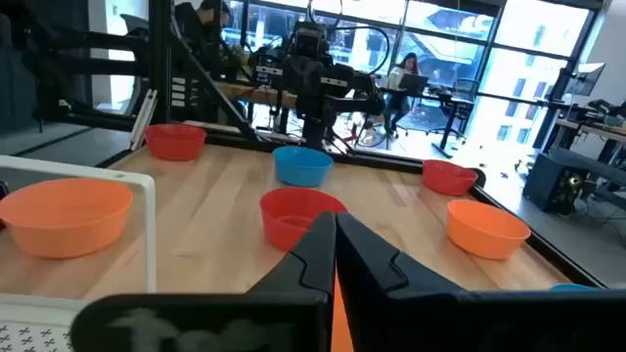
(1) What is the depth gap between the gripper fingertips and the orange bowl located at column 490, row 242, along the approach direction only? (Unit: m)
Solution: That'd be 0.290 m.
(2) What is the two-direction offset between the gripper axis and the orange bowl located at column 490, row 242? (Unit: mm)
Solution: You'd move 241 mm right and 193 mm down.
